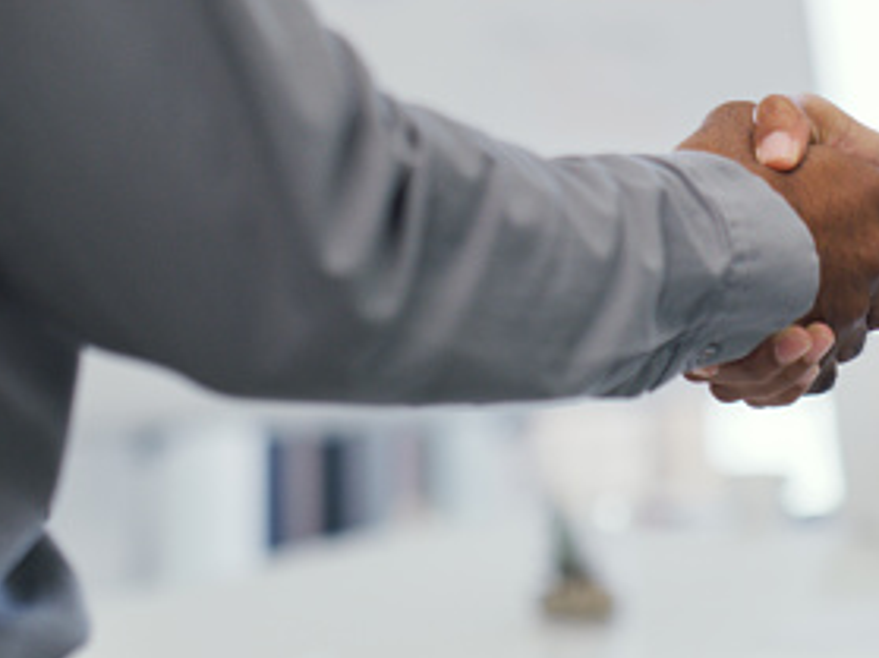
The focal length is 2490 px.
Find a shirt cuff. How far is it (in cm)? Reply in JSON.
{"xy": [754, 259], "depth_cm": 98.2}
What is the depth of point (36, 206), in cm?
78.4
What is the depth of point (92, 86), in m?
0.78
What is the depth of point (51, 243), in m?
0.79
